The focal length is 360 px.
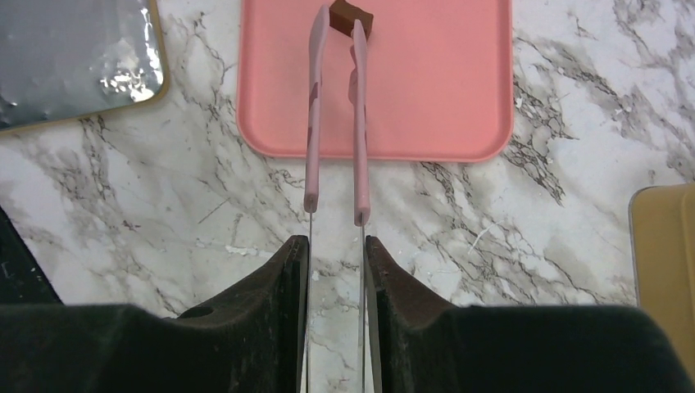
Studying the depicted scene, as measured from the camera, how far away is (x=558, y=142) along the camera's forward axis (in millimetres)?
297

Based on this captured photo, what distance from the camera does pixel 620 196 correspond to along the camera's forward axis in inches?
11.62

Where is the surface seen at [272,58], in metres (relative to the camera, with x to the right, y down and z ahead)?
(-0.064, -0.116, 0.294)

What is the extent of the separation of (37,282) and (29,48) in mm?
192

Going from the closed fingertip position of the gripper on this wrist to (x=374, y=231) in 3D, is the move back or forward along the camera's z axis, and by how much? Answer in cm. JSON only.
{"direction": "forward", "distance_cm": 13.9}

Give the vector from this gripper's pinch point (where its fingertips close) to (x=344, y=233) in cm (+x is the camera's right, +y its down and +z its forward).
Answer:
(0.1, 0.9, 13.8)

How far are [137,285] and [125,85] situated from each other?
0.162m

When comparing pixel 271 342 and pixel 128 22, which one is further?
pixel 128 22

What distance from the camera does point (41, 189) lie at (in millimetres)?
284

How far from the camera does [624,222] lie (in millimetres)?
294

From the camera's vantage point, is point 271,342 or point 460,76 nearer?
point 271,342

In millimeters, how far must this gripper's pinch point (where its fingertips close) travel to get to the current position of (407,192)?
153

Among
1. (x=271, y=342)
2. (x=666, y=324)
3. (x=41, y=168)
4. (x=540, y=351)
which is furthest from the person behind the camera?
(x=41, y=168)

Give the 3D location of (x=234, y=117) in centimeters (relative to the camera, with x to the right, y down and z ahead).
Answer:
(-9.5, -6.7, 29.2)

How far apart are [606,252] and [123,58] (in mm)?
430

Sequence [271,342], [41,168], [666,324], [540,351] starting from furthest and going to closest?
[41,168] → [666,324] → [271,342] → [540,351]

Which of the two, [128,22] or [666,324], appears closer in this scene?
[666,324]

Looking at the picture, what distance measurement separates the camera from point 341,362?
280 millimetres

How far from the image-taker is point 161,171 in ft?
0.943

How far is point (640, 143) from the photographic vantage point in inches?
11.77

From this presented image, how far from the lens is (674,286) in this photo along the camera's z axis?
10.14 inches

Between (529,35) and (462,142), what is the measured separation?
113mm

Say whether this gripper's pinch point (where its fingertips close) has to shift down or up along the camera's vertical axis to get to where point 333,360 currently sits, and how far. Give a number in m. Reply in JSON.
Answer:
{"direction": "down", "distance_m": 0.109}

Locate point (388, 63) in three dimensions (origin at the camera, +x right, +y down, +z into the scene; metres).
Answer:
(0.033, -0.113, 0.296)

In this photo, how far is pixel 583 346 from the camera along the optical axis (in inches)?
1.24

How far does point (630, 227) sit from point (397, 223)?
19.6cm

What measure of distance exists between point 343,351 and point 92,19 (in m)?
0.342
